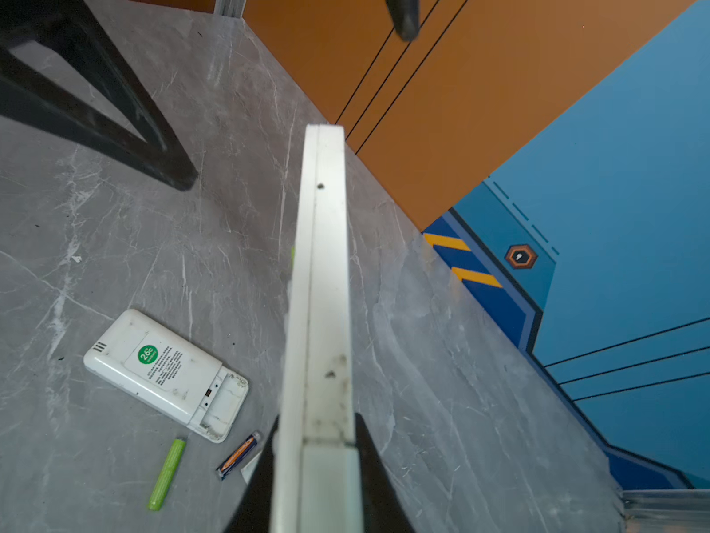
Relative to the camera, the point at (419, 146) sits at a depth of 22 in.
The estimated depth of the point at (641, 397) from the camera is 22 in.
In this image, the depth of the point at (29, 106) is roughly 3 in.
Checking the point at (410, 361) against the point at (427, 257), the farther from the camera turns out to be the point at (427, 257).
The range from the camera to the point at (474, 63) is 19 in.
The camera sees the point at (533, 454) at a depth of 20 in.
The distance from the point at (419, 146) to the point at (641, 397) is 21 in.
